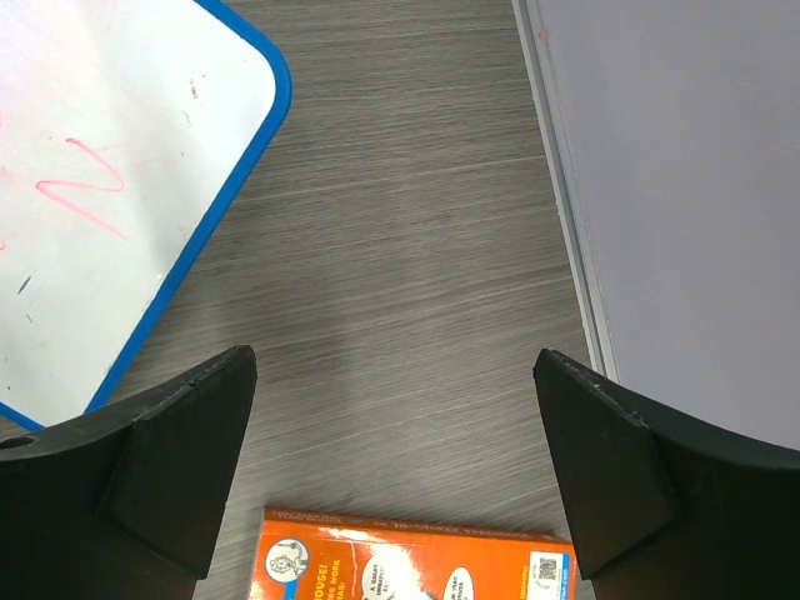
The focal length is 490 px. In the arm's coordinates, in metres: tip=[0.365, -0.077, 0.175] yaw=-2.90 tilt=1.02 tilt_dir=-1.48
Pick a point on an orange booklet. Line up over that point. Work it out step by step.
Orange booklet: pixel (315, 555)
Where the gripper would land: (335, 360)
Gap right in the image ≈ -0.010 m
Gap up in the image ≈ -0.107 m
Image right, in the arm's axes = (cos(yaw), sin(yaw)) = (cos(-2.90), sin(-2.90)) = (-0.971, -0.239)
Image up, in the arm's axes = (-sin(yaw), cos(yaw)) = (0.239, -0.971)
Move = gap right × image right + gap up × image up = -0.010 × (-0.971, -0.239) + (-0.107) × (0.239, -0.971) = (-0.016, 0.106) m
Goal = tip + move = (0.365, -0.077) + (-0.016, 0.106) = (0.349, 0.029) m
Distance to move = √((-0.016)² + 0.106²) = 0.107 m
Lined up before the move (within 0.02 m)? 0.107 ≥ 0.02, so no
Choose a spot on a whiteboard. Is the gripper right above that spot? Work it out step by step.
Whiteboard: pixel (143, 106)
Where the gripper would land: (335, 360)
Gap right in the image ≈ -0.087 m
Gap up in the image ≈ 0.094 m
Image right, in the arm's axes = (cos(yaw), sin(yaw)) = (cos(-2.90), sin(-2.90)) = (-0.971, -0.239)
Image up, in the arm's axes = (-sin(yaw), cos(yaw)) = (0.239, -0.971)
Move = gap right × image right + gap up × image up = -0.087 × (-0.971, -0.239) + 0.094 × (0.239, -0.971) = (0.107, -0.070) m
Goal = tip + move = (0.365, -0.077) + (0.107, -0.070) = (0.472, -0.147) m
Distance to move = √(0.107² + (-0.070)²) = 0.128 m
Lined up (within 0.02 m)? 0.128 ≥ 0.02, so no
